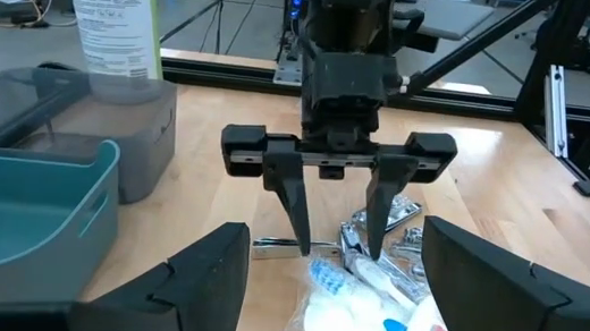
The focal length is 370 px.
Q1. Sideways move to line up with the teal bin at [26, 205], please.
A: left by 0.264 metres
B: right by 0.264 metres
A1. A

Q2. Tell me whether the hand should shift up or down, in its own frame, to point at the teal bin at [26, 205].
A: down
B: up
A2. A

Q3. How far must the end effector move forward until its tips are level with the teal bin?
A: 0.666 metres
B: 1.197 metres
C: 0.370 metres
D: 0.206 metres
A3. D

